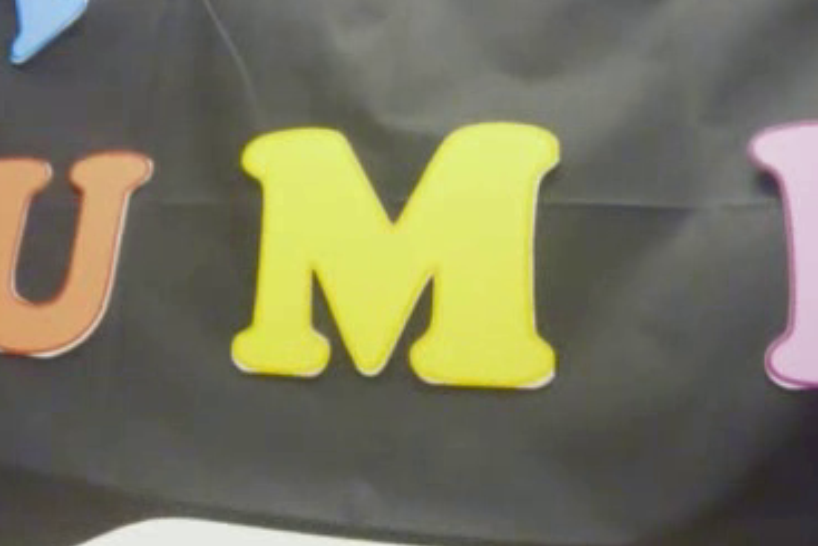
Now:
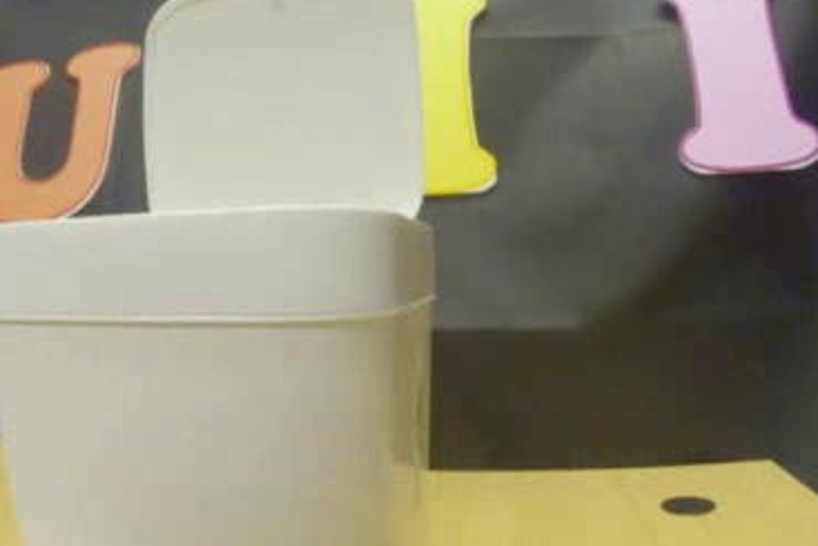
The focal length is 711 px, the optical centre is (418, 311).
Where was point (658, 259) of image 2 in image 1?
[723, 473]
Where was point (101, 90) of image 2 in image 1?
[107, 207]
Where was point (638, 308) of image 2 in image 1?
[694, 524]
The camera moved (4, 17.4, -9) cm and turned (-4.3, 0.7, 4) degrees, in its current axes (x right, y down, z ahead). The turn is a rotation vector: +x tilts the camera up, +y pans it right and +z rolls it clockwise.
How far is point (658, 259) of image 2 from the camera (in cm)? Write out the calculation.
Match in image 1: (723, 473)
Lens distortion: too large to triangulate
Estimated depth ≈ 73.5 cm
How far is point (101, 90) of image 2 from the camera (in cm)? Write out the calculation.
Match in image 1: (107, 207)
Lens distortion: too large to triangulate
Estimated depth ≈ 87.4 cm
